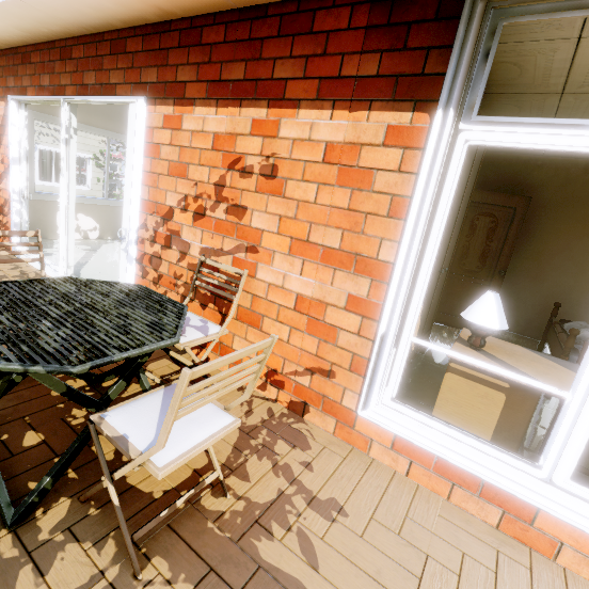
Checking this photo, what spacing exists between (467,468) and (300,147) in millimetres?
2145

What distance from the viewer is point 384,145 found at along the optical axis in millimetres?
1931

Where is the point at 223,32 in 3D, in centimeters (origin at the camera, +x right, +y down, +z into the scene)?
(-52, -191, 242)

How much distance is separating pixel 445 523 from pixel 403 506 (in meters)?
0.22

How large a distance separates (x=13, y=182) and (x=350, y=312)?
5.20 metres

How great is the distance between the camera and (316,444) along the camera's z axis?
2.27 m

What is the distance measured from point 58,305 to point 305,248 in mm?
1471

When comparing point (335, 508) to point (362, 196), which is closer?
point (335, 508)

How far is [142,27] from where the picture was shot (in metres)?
2.87

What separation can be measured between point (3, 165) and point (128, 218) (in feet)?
10.5

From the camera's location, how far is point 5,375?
1.31 metres

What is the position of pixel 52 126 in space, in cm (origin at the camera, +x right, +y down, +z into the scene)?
(-891, -621, 1223)

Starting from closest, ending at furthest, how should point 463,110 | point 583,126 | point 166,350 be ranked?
point 583,126, point 463,110, point 166,350

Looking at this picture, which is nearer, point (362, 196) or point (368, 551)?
point (368, 551)

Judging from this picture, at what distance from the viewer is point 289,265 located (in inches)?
94.0

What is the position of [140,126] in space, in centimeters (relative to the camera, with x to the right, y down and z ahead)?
(-139, -152, 301)

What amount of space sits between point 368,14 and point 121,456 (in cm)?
281

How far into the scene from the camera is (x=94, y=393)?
2.32 m

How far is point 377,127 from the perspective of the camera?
1.94 meters

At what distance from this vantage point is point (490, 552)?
1.76 meters

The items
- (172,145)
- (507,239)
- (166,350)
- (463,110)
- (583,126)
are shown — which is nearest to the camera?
(583,126)

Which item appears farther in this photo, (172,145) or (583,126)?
(172,145)

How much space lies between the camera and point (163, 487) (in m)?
1.74
